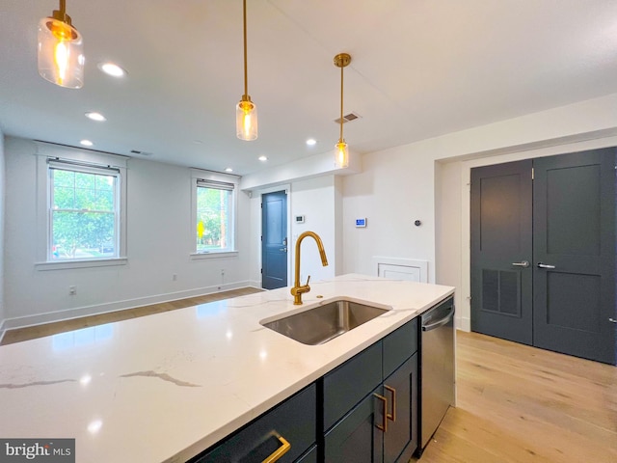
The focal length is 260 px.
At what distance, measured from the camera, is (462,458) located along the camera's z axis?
5.12ft

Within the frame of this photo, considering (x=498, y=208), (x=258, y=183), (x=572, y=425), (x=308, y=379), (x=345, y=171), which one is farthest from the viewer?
(x=258, y=183)

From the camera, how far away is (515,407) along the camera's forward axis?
1.99 metres

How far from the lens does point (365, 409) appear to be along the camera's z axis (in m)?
1.07

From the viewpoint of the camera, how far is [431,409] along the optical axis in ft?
5.30

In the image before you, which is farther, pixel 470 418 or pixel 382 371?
pixel 470 418

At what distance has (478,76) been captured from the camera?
82.5 inches

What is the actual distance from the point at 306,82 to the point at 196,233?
13.3 feet

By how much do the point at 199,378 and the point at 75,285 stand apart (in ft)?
14.9

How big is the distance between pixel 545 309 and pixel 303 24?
3.66m

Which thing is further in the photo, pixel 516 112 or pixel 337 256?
pixel 337 256

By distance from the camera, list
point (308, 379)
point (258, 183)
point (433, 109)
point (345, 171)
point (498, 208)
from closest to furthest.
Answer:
1. point (308, 379)
2. point (433, 109)
3. point (498, 208)
4. point (345, 171)
5. point (258, 183)

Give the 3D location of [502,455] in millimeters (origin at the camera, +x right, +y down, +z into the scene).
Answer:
(1178, 1359, 1572)

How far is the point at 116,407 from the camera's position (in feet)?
2.08

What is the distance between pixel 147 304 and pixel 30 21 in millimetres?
4175

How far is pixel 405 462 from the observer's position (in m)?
1.42

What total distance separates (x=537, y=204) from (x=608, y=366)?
67.3 inches

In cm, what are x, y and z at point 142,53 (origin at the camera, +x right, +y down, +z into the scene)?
(-116, -124, 182)

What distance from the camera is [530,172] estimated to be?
9.78ft

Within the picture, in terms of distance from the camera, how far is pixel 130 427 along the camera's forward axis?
57cm

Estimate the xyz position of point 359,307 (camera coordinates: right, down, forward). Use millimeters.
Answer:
(322, 482, 1651)

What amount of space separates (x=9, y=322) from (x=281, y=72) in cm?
470

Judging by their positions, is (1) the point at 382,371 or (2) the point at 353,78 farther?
(2) the point at 353,78
